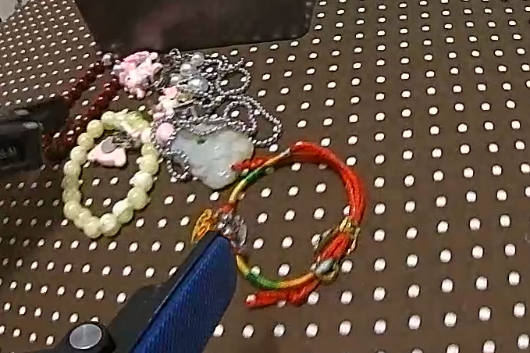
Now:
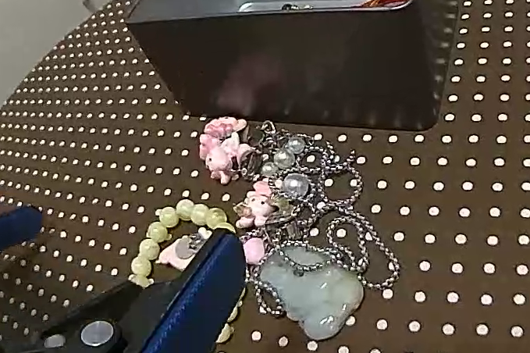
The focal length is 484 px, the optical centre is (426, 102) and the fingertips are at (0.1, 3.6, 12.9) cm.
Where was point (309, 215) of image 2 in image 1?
[208, 103]
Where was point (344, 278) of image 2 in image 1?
[238, 138]
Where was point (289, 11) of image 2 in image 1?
out of view
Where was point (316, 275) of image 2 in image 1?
[215, 137]
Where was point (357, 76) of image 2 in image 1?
[241, 1]
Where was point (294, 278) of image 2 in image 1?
[198, 145]
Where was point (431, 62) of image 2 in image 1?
out of view
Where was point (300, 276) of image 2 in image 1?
[203, 142]
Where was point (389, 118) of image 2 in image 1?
[270, 32]
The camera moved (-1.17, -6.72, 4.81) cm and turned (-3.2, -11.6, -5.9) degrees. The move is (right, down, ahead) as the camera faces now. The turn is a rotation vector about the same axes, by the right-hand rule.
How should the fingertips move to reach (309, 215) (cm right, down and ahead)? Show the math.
Match in image 1: (208, 103)
Lens distortion: noticeable, but triangulation still works here
Without the rotation = (208, 103) rotated by (3.2, 11.6, 5.9) degrees = (319, 61)
Disparity in y = 61 - 215 = -154 px
Pixels from centre = 61 - 102 = -41 px
Depth = (focal length * move down - pixels from centre * move ahead) / disparity = (484 * (-6.72) - (-41) * 4.81) / (-154) = (-3252.48 - (-197.21)) / (-154) = -3055.27 / (-154) = 19.8 cm
Right of the camera: about -5.0 cm
Down from the camera: about 4.8 cm
Offset = (right, down, depth) - fingertips = (-5.0, 4.8, 19.8) - (0.1, 3.6, 12.9) = (-5.1, 1.2, 6.9) cm
Would the fingertips close on that exact spot? no
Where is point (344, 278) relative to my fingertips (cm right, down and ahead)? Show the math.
Match in image 1: (238, 138)
Lens distortion: noticeable, but triangulation still works here
Without the rotation = (238, 138) rotated by (3.2, 11.6, 5.9) degrees = (343, 96)
Disparity in y = 96 - 278 = -182 px
Pixels from centre = 96 - 102 = -6 px
Depth = (focal length * move down - pixels from centre * move ahead) / disparity = (484 * (-6.72) - (-6) * 4.81) / (-182) = (-3252.48 - (-28.86)) / (-182) = -3223.62 / (-182) = 17.7 cm
Right of the camera: about -3.2 cm
Down from the camera: about 6.8 cm
Offset = (right, down, depth) - fingertips = (-3.2, 6.8, 17.7) - (0.1, 3.6, 12.9) = (-3.3, 3.2, 4.8) cm
Would the fingertips close on that exact spot? no
